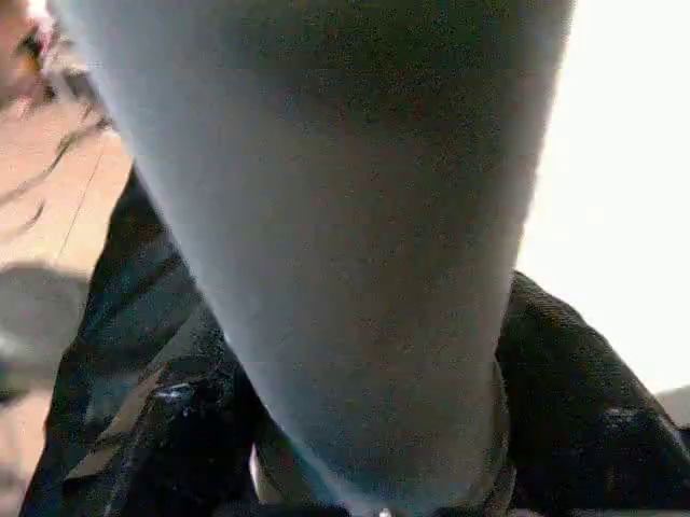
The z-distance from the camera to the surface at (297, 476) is 8.0 centimeters.
